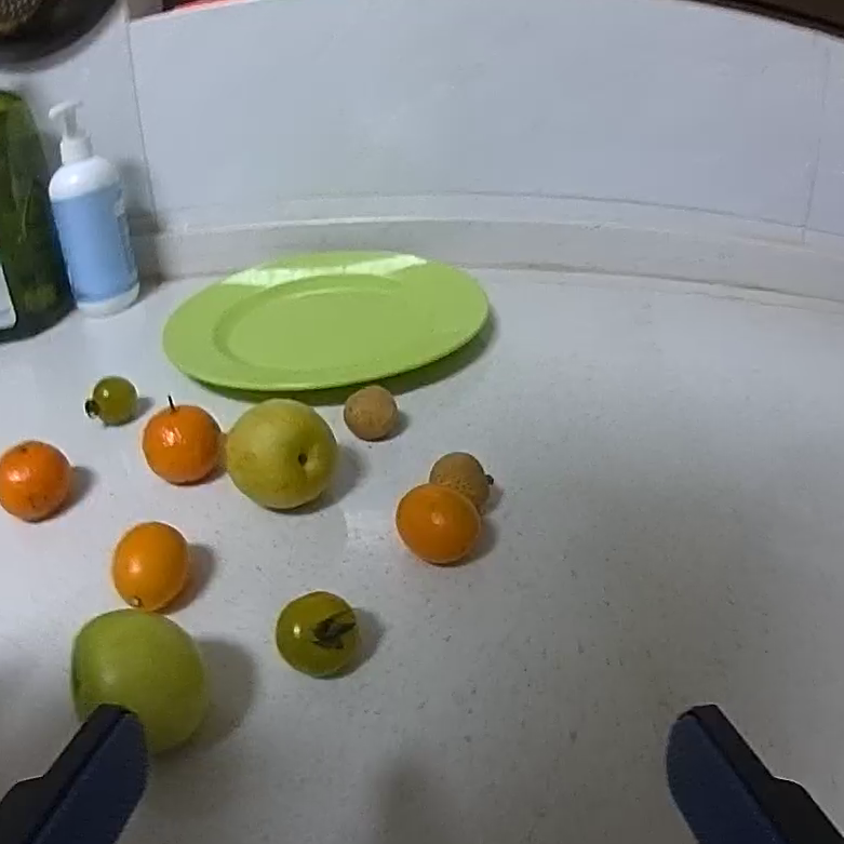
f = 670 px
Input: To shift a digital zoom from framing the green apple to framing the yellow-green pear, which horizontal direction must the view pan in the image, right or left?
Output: right
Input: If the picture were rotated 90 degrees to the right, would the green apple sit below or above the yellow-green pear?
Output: above
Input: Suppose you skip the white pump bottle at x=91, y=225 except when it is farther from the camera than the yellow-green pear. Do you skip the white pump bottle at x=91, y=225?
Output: no
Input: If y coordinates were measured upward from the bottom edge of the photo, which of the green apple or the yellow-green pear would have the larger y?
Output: the yellow-green pear
